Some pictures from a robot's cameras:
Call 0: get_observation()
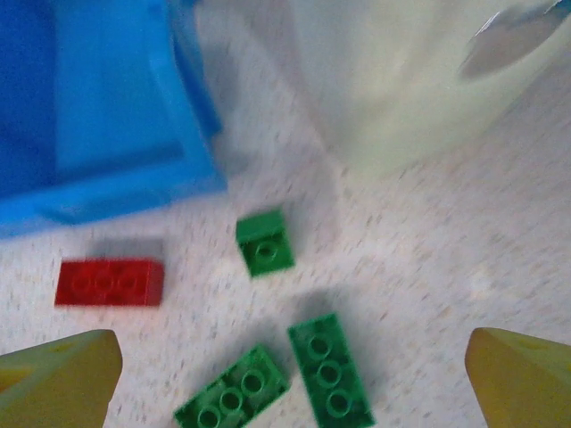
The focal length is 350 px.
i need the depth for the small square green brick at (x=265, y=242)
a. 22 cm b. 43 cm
a
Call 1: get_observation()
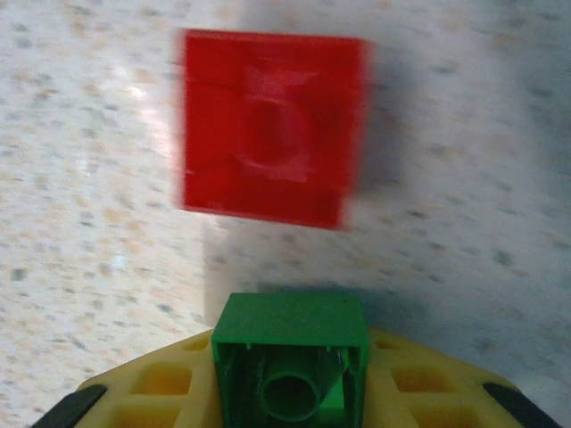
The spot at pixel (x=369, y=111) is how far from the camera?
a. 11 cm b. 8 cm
b
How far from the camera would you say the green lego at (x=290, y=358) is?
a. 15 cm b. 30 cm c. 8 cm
c
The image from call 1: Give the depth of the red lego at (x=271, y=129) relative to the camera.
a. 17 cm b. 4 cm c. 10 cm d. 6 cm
d
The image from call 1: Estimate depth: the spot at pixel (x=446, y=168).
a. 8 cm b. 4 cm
a
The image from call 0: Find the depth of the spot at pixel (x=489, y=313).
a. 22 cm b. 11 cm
a
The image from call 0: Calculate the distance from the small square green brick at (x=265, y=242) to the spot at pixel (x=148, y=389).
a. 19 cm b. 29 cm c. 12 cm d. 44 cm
c
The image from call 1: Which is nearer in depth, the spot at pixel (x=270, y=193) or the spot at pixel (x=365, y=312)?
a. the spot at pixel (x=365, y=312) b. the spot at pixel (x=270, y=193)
b
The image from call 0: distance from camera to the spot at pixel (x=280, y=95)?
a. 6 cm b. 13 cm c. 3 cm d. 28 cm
d
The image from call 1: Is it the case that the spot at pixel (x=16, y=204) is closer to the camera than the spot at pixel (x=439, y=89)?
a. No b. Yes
a
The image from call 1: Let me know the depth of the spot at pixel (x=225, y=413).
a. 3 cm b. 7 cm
b
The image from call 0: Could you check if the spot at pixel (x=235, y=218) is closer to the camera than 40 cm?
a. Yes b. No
a
